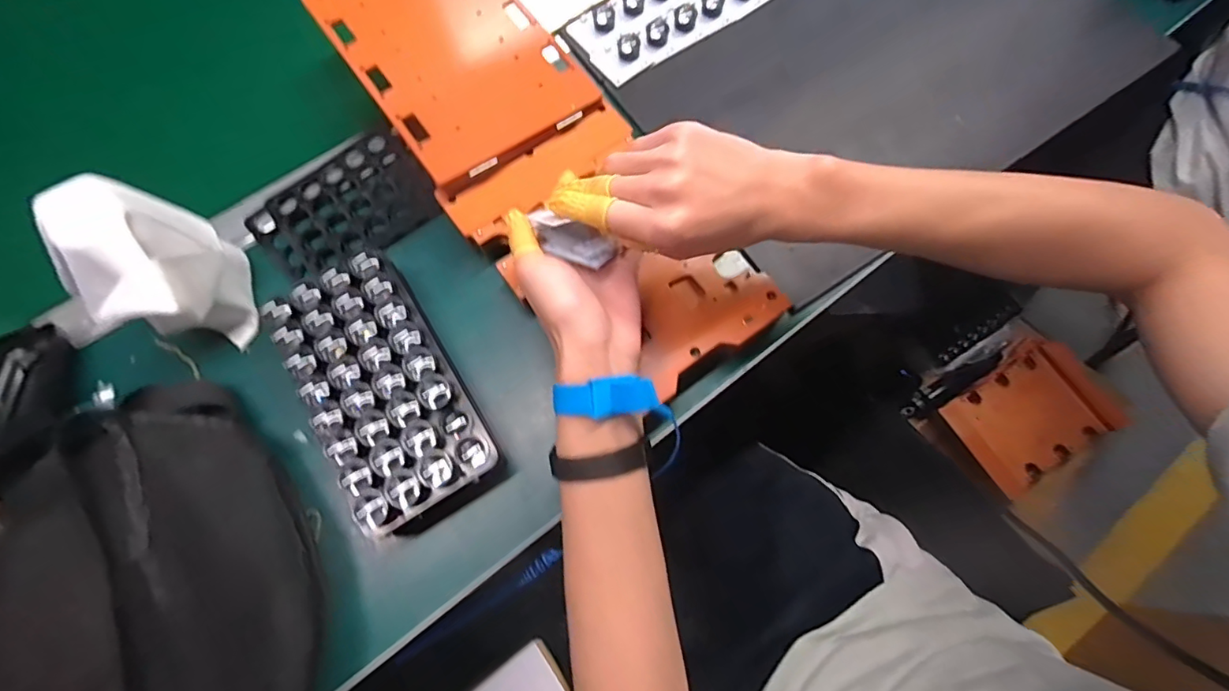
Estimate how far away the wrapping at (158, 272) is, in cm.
38.7
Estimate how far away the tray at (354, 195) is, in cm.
46.9
